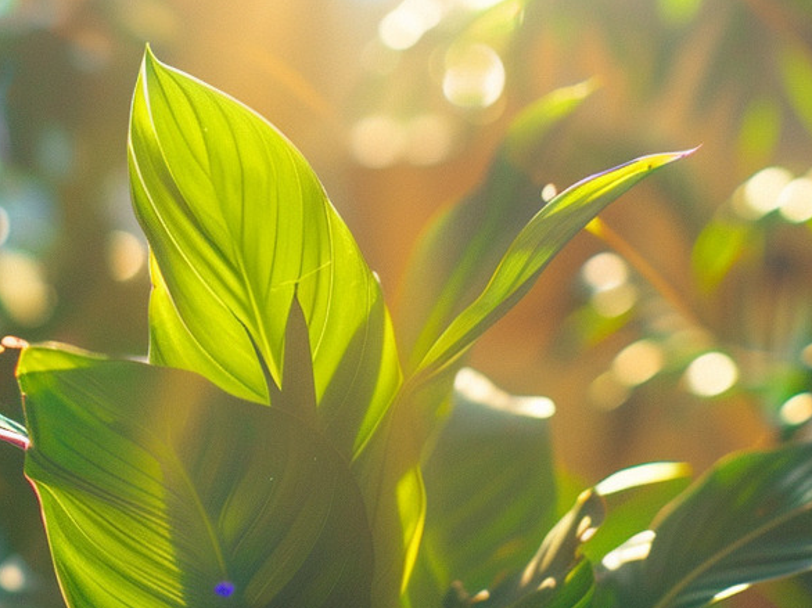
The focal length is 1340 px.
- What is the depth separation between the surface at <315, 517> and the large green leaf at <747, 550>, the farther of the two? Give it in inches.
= 3.4
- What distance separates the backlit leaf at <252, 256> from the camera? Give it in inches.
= 15.5
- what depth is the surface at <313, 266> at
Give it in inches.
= 15.6
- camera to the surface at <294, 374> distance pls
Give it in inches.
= 15.2
